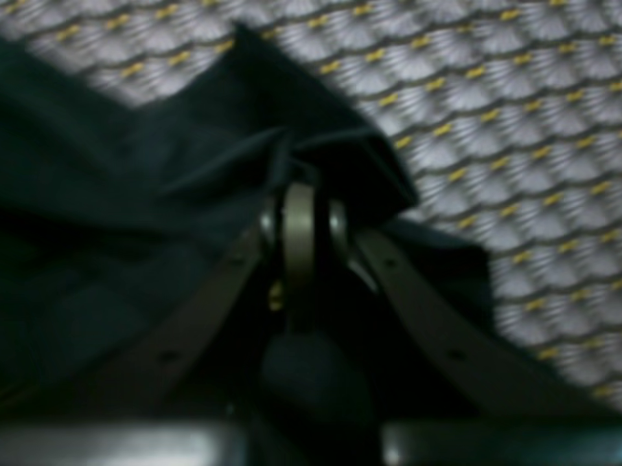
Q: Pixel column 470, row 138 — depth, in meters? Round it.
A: 0.21 m
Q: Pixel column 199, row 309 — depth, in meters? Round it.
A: 0.07 m
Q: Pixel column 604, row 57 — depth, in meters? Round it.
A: 0.21 m
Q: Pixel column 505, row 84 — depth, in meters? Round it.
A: 0.21 m
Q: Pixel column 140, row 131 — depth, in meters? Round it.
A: 0.19 m
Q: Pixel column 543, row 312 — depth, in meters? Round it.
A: 0.21 m
